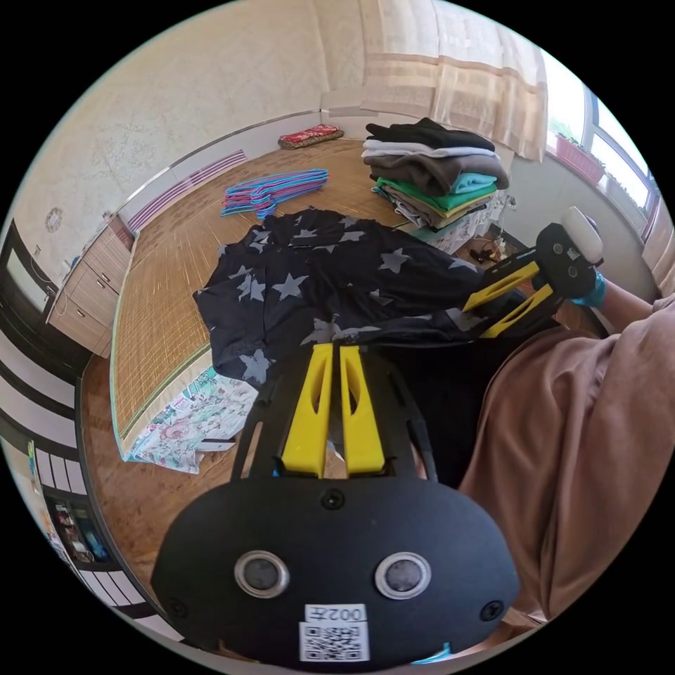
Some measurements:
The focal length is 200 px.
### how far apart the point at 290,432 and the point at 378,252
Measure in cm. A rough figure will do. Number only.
51

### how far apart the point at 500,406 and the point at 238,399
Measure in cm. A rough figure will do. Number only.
64

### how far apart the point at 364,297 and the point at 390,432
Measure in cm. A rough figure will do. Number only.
37

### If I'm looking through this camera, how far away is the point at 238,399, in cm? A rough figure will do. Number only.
55

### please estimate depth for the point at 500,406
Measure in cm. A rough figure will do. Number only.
19

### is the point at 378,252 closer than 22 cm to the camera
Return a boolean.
false

